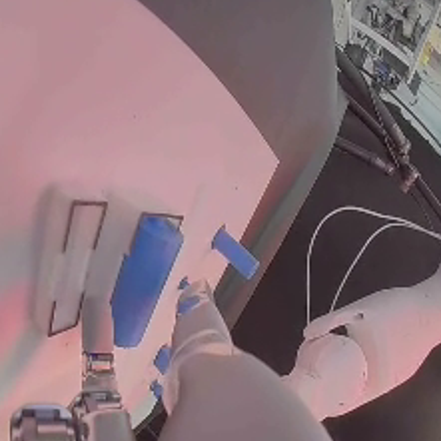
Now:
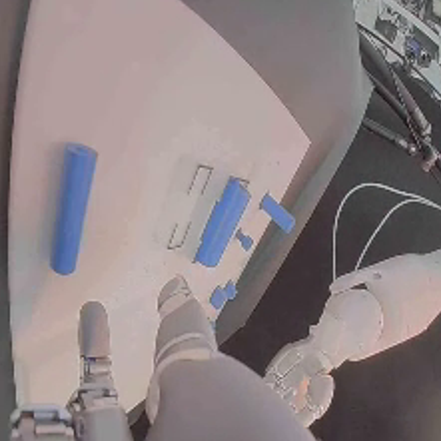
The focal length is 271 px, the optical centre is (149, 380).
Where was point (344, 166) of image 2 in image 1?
[315, 191]
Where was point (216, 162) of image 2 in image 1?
[132, 194]
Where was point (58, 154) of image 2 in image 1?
out of view
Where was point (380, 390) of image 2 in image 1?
[358, 426]
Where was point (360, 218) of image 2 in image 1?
[335, 249]
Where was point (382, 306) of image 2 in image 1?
[364, 351]
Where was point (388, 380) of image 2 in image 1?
[366, 415]
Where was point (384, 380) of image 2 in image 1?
[362, 416]
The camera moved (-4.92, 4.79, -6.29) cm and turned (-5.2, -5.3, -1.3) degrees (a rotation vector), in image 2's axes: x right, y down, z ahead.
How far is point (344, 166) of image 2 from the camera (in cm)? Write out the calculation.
Match in image 1: (315, 191)
Lens distortion: too large to triangulate
Depth by eye ≈ 52.2 cm
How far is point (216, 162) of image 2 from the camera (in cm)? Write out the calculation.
Match in image 1: (132, 194)
Lens distortion: too large to triangulate
Depth by eye ≈ 17.9 cm
